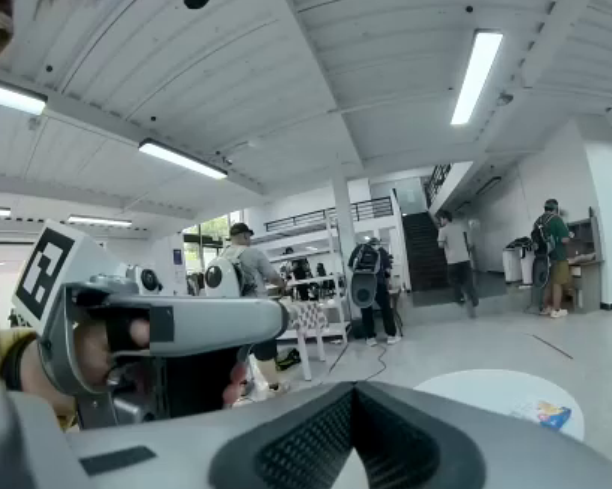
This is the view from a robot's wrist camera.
What is the true 3D distance from pixel (398, 337) to the table located at (502, 397) in metres? 2.57
Out of pixel (340, 132) and the table located at (502, 397), which is closer in? table located at (502, 397)
Depth of pixel (389, 311) from the viewer in metres? 2.78
Depth of pixel (316, 133) from the viewer in metres? 2.83
Find the depth of pixel (431, 139). Report lengths in metres. 2.96
